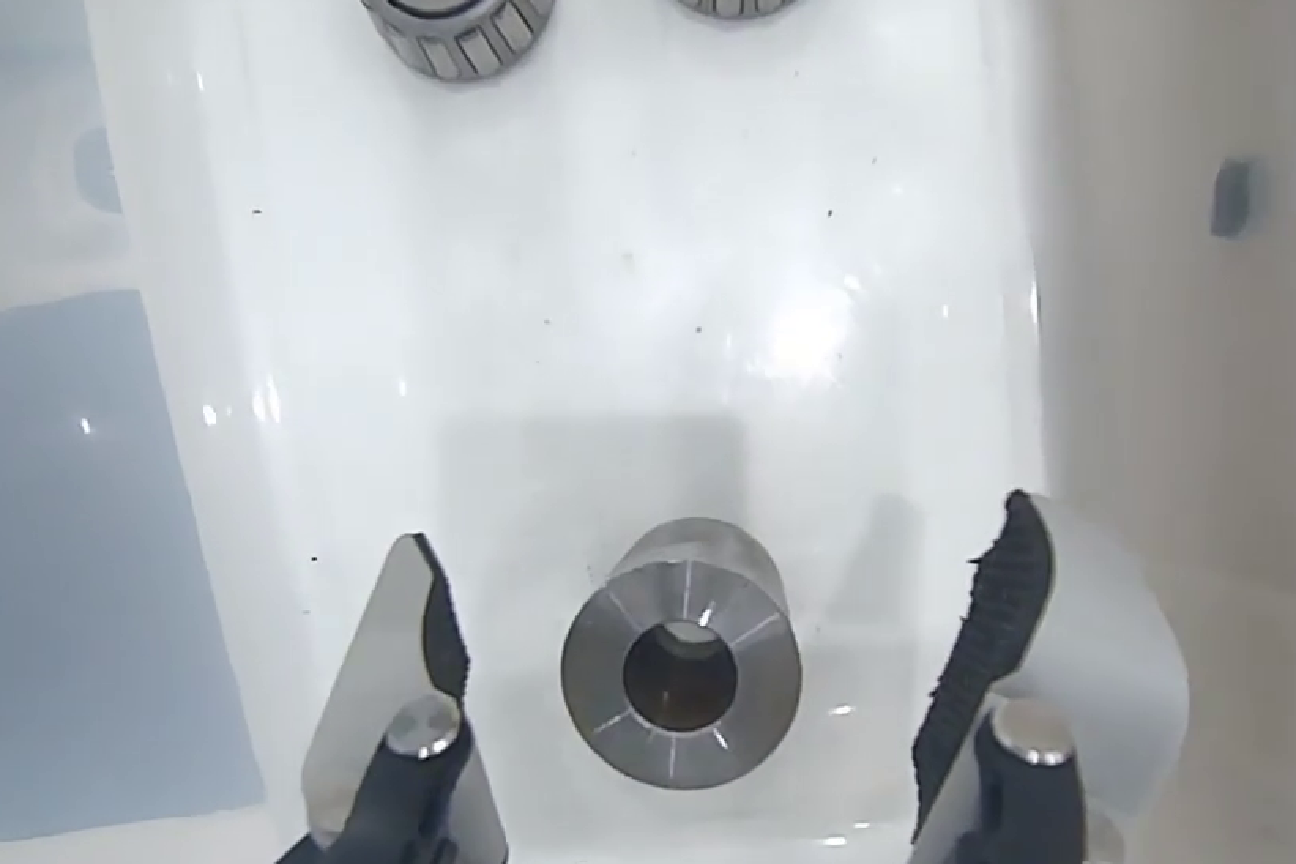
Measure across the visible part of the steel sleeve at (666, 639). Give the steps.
Actual span ≈ 3.6 cm
Opposite edges: (603, 586), (783, 737)
Apparent span = sqrt((783 - 603)^2 + (737 - 586)^2) = 235 px
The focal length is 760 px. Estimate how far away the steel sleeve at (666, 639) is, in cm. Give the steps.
Depth = focal length * actual span / apparent span = 760 * 3.6 / 235 = 11.6 cm
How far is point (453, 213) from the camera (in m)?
0.158
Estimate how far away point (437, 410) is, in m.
0.165
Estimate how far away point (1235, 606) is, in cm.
11.2
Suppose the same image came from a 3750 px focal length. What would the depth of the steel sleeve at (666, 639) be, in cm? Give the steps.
Depth = focal length * actual span / apparent span = 3750 * 3.6 / 235 = 57.4 cm
